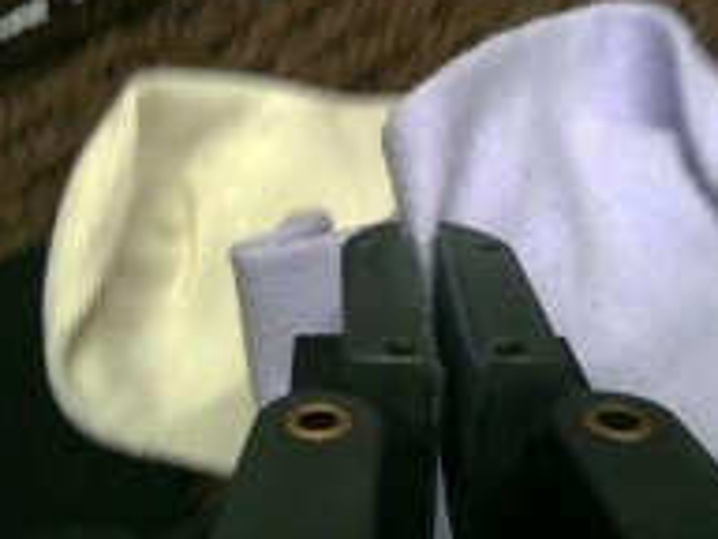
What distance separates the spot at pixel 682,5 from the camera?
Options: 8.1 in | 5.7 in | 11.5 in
8.1 in

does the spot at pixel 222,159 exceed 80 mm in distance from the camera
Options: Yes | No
Yes

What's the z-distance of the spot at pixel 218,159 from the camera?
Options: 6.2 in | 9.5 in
6.2 in

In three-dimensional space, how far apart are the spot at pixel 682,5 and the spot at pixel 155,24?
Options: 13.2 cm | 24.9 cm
13.2 cm

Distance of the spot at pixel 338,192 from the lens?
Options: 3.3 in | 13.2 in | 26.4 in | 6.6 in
6.6 in

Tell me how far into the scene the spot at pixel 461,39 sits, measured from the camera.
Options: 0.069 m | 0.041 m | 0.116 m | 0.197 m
0.197 m

